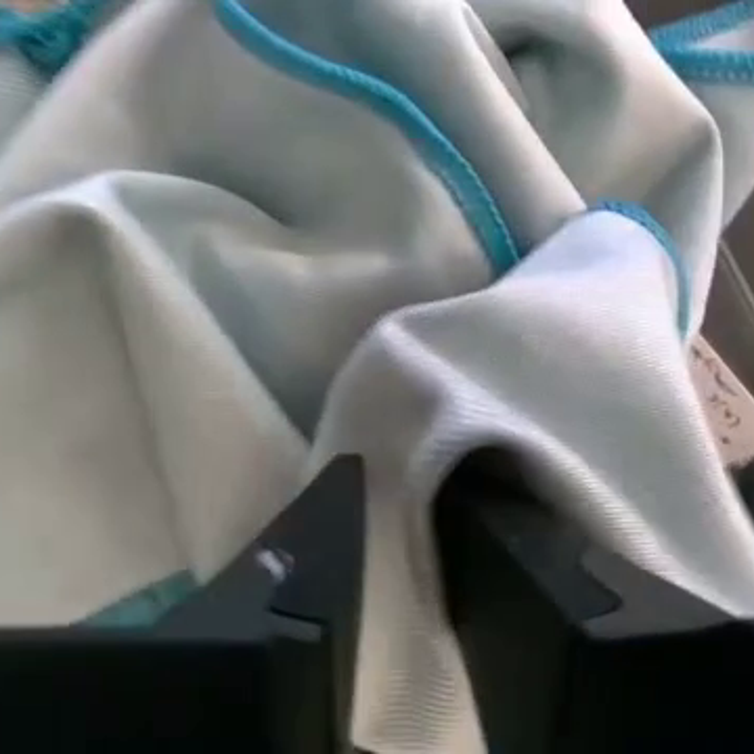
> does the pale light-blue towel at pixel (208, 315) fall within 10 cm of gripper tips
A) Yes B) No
A)
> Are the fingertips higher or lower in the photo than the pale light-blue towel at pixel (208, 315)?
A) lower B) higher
A)
